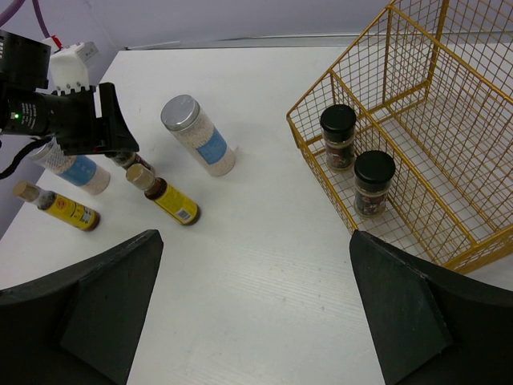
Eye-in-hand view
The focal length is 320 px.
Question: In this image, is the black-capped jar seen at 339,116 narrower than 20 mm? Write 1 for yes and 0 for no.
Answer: 0

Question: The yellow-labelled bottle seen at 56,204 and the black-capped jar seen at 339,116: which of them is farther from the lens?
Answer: yellow-labelled bottle

